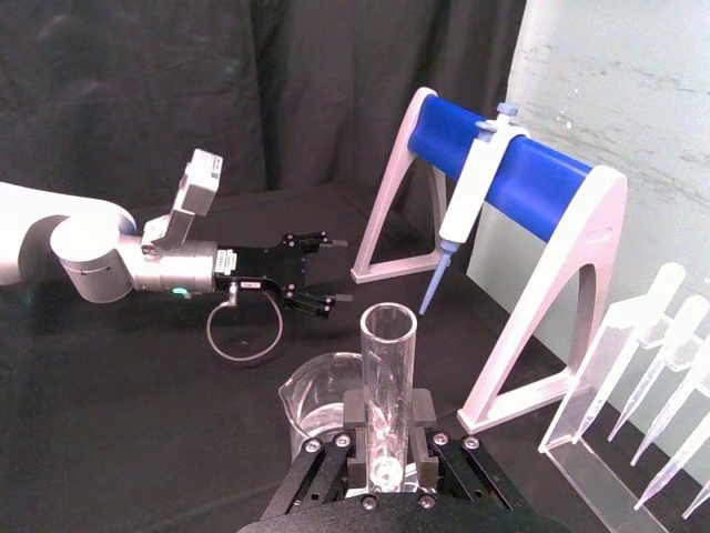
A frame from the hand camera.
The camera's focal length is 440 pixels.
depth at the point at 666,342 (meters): 0.310
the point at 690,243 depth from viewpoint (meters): 0.640
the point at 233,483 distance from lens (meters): 0.392
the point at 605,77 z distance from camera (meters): 0.708
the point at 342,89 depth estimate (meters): 0.827
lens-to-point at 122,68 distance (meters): 0.682
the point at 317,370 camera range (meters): 0.364
